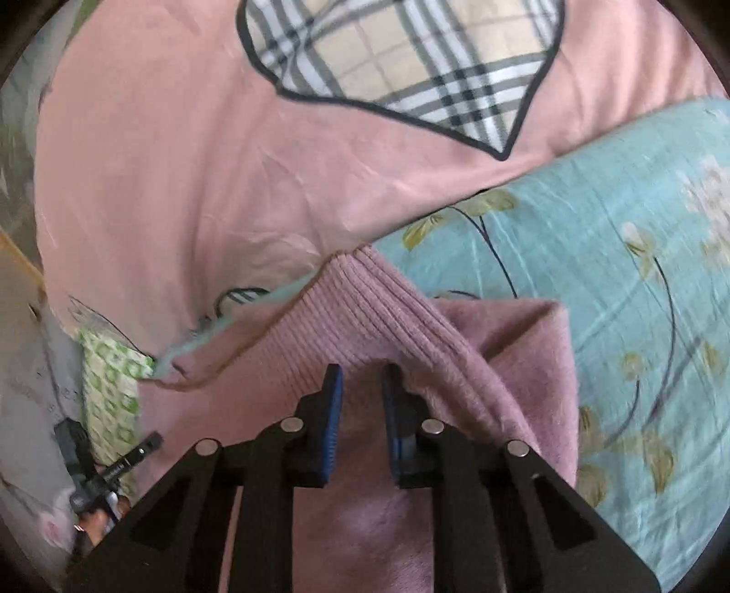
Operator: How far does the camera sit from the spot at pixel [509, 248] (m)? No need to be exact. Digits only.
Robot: 0.12
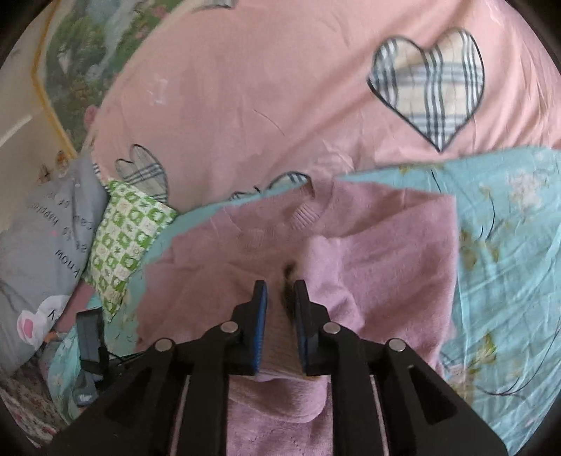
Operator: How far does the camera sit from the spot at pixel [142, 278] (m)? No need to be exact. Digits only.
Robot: 0.41
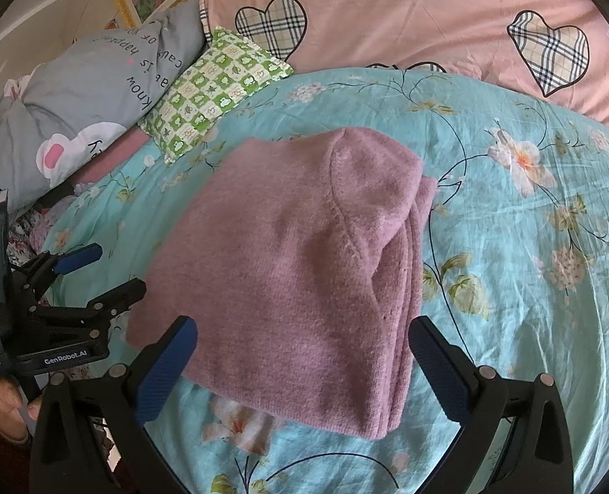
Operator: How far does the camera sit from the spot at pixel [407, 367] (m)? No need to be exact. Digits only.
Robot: 0.13
